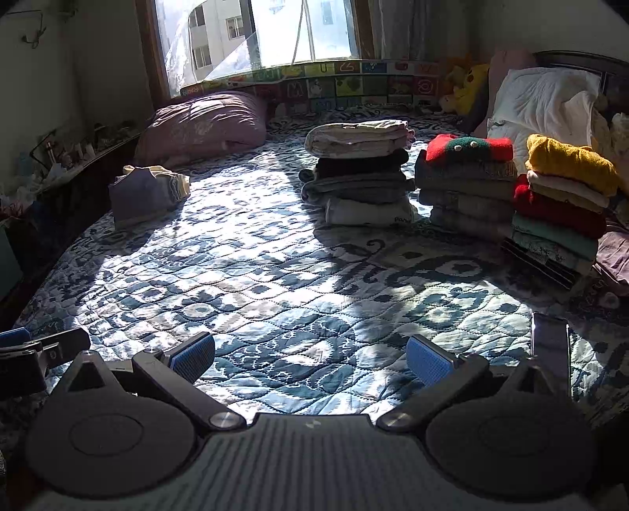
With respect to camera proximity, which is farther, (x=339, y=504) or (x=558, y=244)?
(x=558, y=244)

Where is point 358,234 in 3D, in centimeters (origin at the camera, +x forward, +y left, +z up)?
(61.9, -10.1, 6.7)

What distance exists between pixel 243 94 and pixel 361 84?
734 millimetres

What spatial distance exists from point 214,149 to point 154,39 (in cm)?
113.9

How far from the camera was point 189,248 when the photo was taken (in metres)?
0.660

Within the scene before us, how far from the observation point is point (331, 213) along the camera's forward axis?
0.628m

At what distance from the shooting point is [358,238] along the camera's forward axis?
0.604 m

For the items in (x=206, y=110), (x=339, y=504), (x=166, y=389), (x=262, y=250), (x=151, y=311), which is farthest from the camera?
(x=206, y=110)

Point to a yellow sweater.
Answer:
[571,162]

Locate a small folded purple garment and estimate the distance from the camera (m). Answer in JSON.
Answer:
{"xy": [145, 194], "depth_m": 0.836}

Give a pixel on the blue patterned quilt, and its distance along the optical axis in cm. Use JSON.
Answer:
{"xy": [244, 275], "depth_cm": 55.0}

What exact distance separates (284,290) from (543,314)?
0.456m

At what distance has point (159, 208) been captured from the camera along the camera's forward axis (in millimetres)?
872

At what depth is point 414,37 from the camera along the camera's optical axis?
1.311 metres

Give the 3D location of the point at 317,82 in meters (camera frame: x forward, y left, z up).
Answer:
(1.586, -0.038, 1.146)

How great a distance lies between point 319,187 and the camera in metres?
0.644

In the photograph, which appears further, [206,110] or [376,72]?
[376,72]

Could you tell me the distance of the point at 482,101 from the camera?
1257 mm

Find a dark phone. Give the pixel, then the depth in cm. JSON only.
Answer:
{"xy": [550, 346], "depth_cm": 31.5}

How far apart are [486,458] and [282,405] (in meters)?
0.340

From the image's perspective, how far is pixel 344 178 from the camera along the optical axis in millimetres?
625
